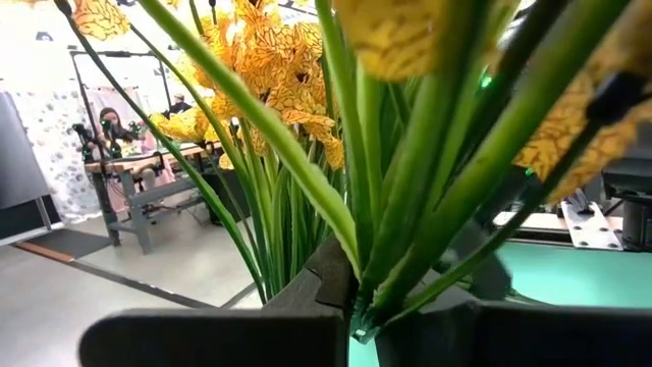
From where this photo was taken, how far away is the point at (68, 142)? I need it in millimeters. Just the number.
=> 3413
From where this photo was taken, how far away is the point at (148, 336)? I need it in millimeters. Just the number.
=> 34
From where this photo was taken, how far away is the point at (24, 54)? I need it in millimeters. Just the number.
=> 3120
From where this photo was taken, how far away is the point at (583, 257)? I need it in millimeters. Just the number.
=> 406
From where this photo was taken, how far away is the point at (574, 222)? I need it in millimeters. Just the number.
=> 477
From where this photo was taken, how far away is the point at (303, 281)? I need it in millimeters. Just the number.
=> 68
